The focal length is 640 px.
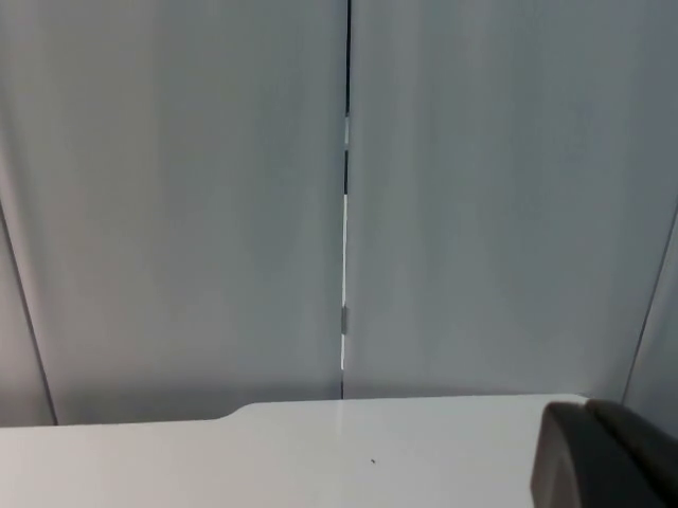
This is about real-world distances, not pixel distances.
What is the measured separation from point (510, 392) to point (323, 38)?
1.799 feet

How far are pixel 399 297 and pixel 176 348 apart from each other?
0.311 metres

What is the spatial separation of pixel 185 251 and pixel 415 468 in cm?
38.9

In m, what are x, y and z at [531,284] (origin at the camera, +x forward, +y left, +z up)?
(0.826, -0.247, -0.015)

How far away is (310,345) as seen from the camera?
87.9 centimetres

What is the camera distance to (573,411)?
0.369ft

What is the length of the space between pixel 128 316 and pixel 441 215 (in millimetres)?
424

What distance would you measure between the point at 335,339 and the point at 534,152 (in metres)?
0.348

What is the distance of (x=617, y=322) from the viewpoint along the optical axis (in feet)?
2.818

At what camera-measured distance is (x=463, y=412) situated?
88.8cm

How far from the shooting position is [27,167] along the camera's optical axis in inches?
29.04

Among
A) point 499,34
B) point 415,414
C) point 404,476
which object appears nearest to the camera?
point 499,34

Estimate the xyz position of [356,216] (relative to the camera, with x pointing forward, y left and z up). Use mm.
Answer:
(772, -22, 67)

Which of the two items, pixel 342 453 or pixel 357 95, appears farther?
pixel 342 453

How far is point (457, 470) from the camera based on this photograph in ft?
2.609

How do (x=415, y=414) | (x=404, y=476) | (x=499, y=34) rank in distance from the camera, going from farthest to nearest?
(x=415, y=414) → (x=404, y=476) → (x=499, y=34)

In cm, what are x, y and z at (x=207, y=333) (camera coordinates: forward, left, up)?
(86.6, 17.5, -8.3)

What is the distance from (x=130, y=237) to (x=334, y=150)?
27.1 cm

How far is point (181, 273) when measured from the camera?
0.814 meters

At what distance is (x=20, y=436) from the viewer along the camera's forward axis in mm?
829

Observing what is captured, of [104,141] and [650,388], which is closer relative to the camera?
[104,141]

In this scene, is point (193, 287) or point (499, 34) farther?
point (193, 287)

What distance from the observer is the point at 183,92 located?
0.691 metres
